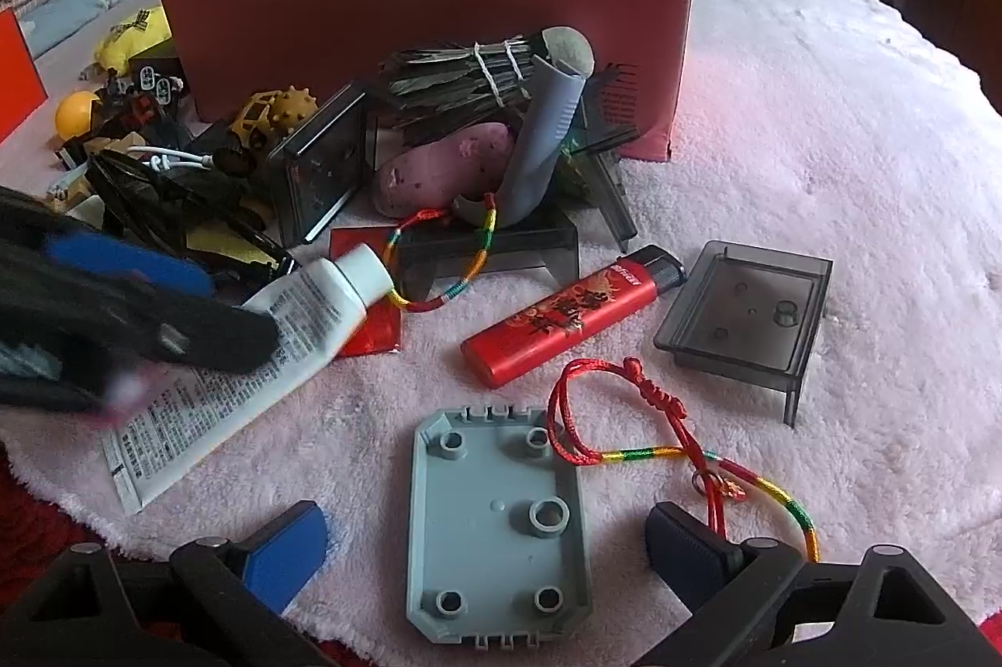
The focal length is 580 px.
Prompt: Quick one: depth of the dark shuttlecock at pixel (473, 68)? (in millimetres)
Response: About 198 mm.

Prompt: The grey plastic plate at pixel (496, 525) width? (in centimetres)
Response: I'd estimate 4.6 cm.

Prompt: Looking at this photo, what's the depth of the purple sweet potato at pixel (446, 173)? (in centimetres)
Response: Its depth is about 21.0 cm.

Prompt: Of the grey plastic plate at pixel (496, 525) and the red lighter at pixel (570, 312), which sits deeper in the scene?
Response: The red lighter.

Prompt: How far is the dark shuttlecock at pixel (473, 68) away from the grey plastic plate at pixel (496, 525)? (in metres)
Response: Straight line: 0.164 m.

